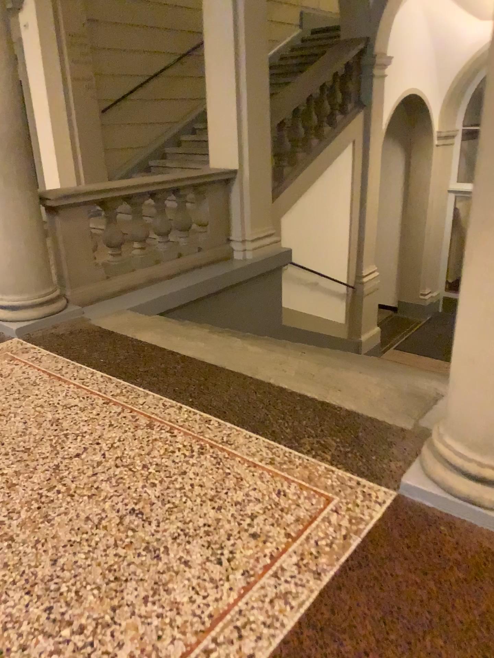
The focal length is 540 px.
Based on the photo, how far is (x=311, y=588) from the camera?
5.59ft

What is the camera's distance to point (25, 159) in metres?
3.69

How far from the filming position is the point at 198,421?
265 cm

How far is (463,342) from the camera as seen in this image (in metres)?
1.93

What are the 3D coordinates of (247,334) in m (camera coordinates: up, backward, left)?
(-0.10, -4.31, -0.01)

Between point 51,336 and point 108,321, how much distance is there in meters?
0.42

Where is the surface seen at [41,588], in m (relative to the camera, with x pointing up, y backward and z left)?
(-0.85, -1.74, 0.65)

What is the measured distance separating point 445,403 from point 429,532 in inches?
18.2

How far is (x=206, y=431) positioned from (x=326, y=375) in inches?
33.5

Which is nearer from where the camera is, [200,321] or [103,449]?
[103,449]

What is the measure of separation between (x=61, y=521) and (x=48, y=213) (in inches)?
102

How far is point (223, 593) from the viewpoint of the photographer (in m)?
1.70

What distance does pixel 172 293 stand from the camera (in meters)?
4.70

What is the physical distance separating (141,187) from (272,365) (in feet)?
6.94

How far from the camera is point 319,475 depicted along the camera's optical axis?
7.30 ft

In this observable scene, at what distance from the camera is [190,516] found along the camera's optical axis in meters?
2.03

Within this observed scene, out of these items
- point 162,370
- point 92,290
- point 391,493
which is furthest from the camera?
point 92,290

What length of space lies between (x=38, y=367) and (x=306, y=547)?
2085 mm

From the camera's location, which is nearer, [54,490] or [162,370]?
[54,490]

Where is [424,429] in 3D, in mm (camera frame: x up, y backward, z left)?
(-496, -2510, -823)

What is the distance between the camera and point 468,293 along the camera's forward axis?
1905 millimetres

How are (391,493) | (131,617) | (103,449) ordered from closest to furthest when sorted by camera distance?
(131,617), (391,493), (103,449)
